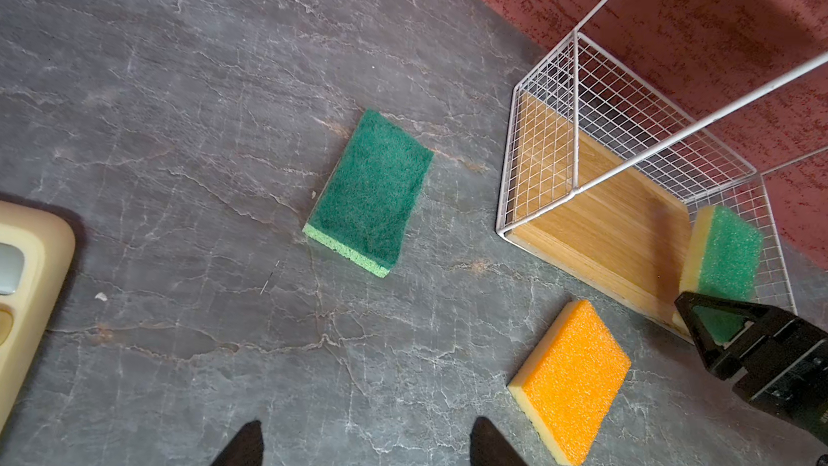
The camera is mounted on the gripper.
Input: Starting at the dark green sponge near <368, 197> in the picture, which direction, right or left, leads horizontally to the orange sponge near <567, 382>? Format: JSON
Output: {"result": "right"}
Input: With y pointing up, when moving the mouse from the orange sponge near <567, 382> to the dark green sponge near <368, 197>, is the vertical offset negative or positive? Format: JSON
Output: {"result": "positive"}
Input: Cropping in from just one edge, from which edge, bottom or top, would the dark green sponge near <368, 197> survive longer than the orange sponge near <567, 382>? Format: JSON
Output: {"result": "bottom"}
Input: For someone standing opposite the camera and facing it, is the orange sponge near <567, 382> to their right or left of the dark green sponge near <368, 197>? Format: JSON
Output: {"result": "left"}
